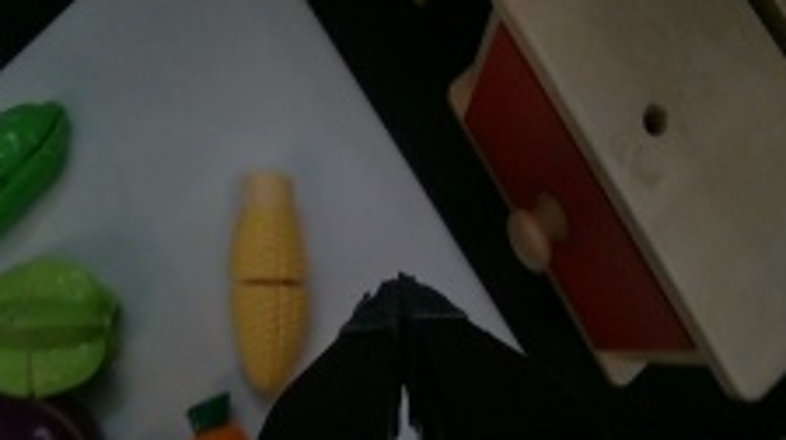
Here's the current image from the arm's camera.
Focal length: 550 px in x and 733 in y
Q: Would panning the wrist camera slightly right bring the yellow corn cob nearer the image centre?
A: no
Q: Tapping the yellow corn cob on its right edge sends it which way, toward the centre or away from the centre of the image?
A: away from the centre
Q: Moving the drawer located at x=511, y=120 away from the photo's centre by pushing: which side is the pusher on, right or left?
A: left
